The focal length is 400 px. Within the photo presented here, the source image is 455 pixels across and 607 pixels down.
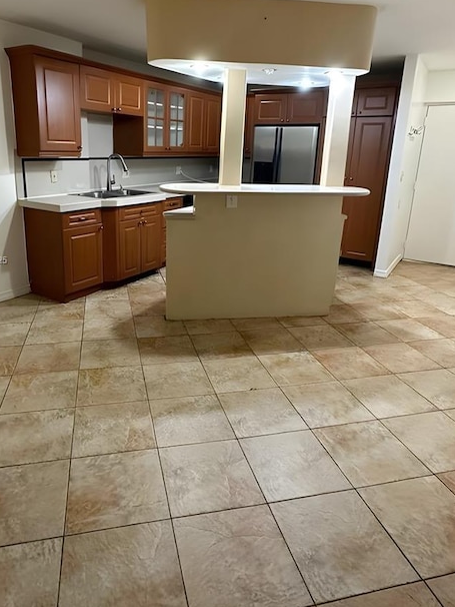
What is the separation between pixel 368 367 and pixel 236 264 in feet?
4.17

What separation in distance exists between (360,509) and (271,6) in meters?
3.01

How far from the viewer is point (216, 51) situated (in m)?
2.66

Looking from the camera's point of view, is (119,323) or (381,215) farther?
(381,215)

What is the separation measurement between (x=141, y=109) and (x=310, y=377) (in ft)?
10.8

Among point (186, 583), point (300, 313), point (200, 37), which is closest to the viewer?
point (186, 583)

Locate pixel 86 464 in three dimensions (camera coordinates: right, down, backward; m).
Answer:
(-0.67, 0.74, -1.94)

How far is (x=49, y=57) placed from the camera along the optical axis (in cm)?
316

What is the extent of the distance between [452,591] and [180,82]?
5.07 metres

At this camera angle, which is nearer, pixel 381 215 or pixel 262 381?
pixel 262 381

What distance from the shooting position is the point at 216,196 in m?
3.17

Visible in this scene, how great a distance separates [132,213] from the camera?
400 cm

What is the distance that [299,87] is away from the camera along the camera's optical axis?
16.0 feet

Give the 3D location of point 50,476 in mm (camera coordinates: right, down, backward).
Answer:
(-805, 769, -1860)

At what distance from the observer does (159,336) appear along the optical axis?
125 inches

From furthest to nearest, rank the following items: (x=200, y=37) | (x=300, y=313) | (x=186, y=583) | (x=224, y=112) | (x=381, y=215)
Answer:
(x=381, y=215), (x=300, y=313), (x=224, y=112), (x=200, y=37), (x=186, y=583)

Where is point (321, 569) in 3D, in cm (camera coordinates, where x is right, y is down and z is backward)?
(33, 94, -160)

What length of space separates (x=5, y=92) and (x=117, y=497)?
335 centimetres

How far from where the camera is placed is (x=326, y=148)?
3.45m

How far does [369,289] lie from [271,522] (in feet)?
10.9

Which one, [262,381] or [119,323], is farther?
[119,323]

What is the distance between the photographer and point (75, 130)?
359 centimetres

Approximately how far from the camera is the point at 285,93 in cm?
502
